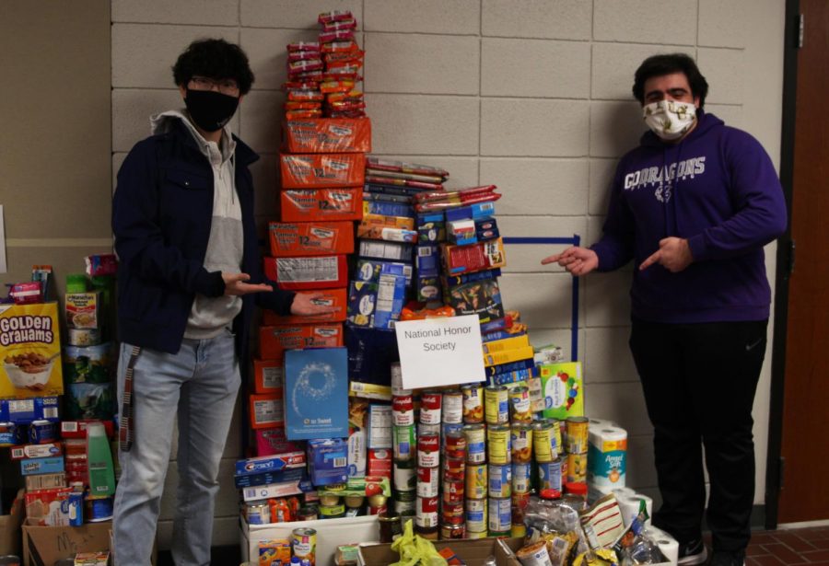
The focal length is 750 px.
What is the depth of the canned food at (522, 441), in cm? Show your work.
Opposite edges: (521, 423), (522, 463)
Actual size ≈ 14.1 cm
Size in pixels = √((522 - 521)² + (463 - 423)²) = 40 px
Distance = focal length · actual size / size in pixels = 750 · 14.1 / 40 = 264.4 cm
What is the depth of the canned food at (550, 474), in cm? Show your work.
Opposite edges: (558, 458), (558, 490)
Actual size ≈ 11.6 cm
Size in pixels = 490 - 458 = 32 px
Distance = focal length · actual size / size in pixels = 750 · 11.6 / 32 = 271.9 cm
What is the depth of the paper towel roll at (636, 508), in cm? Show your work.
Opposite edges: (619, 507), (652, 507)
Actual size ≈ 11.8 cm
Size in pixels = 652 - 619 = 33 px
Distance = focal length · actual size / size in pixels = 750 · 11.8 / 33 = 268.2 cm
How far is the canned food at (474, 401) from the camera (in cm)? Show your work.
Opposite edges: (472, 384), (474, 423)
Actual size ≈ 14.2 cm
Size in pixels = √((474 - 472)² + (423 - 384)²) = 39 px
Distance = focal length · actual size / size in pixels = 750 · 14.2 / 39 = 273.1 cm
